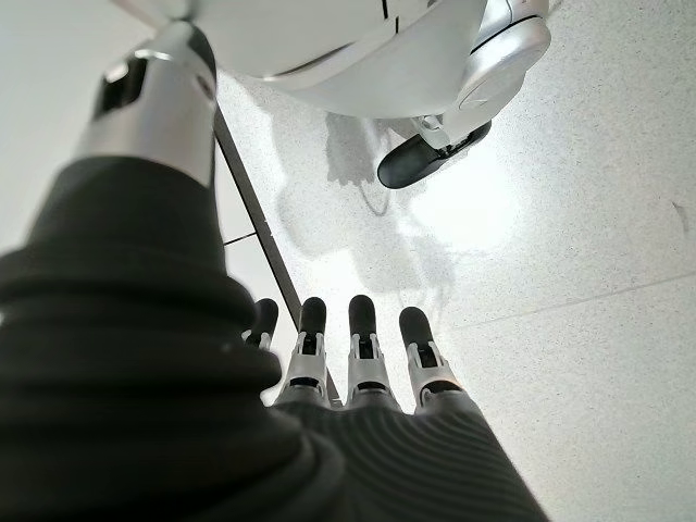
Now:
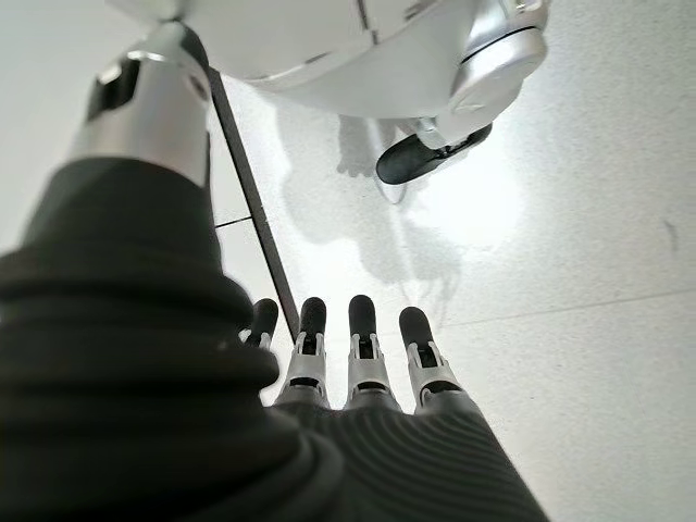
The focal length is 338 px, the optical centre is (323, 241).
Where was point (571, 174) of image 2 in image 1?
[574, 164]
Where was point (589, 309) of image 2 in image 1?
[607, 298]
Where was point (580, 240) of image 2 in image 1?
[590, 229]
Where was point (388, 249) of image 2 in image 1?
[397, 254]
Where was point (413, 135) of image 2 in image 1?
[415, 136]
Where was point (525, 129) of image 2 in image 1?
[524, 123]
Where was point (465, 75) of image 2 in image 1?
[473, 68]
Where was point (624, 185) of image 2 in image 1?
[629, 170]
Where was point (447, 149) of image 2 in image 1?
[448, 149]
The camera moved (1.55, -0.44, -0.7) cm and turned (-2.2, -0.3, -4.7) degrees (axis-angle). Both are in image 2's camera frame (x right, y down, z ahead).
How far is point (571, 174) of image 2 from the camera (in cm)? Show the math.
In image 1: (574, 164)
Lens distortion: too large to triangulate
Depth ≈ 50.9 cm
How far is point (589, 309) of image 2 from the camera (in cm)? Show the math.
In image 1: (607, 298)
Lens distortion: too large to triangulate
Depth ≈ 54.2 cm
